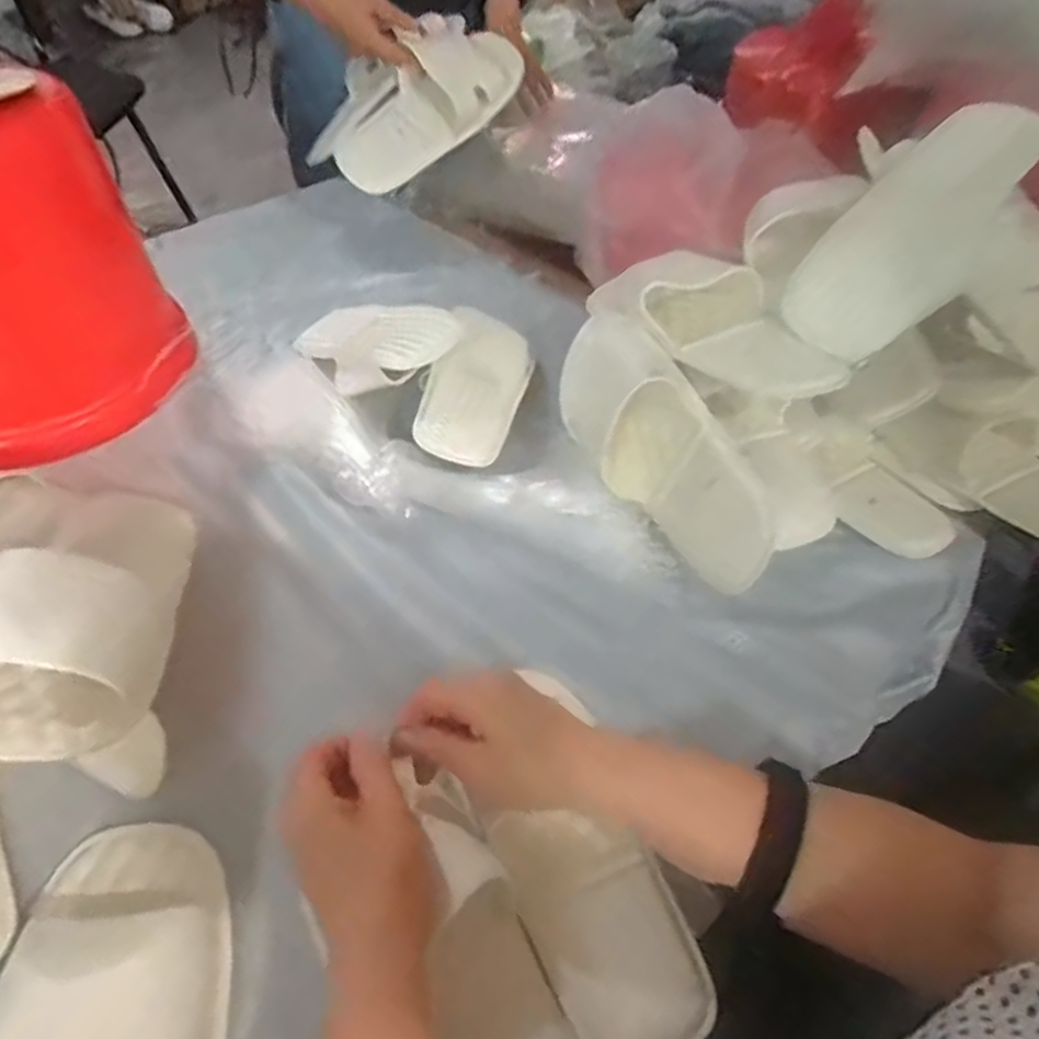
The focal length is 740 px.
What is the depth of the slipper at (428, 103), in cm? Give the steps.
Edge pixels: (486, 31), (377, 194)
Actual size across the line of sight ≈ 24.5 cm
Size in pixels = √((486 - 377)² + (194 - 31)²) = 196 px
Distance = focal length × actual size / size in pixels = 740 × 24.5 / 196 = 92.5 cm
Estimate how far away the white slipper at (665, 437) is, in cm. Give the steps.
Edge pixels: (575, 336), (755, 580)
Actual size across the line of sight ≈ 24.2 cm
Size in pixels = √((755 - 575)² + (580 - 336)²) = 303 px
Distance = focal length × actual size / size in pixels = 740 × 24.2 / 303 = 59.1 cm
